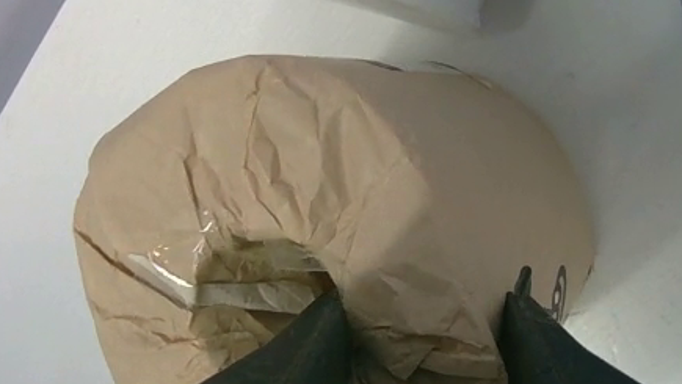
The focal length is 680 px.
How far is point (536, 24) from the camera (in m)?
0.225
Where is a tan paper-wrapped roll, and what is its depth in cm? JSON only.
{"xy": [308, 173], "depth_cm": 12.7}
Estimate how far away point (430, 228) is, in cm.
12.3
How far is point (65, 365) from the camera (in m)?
0.317
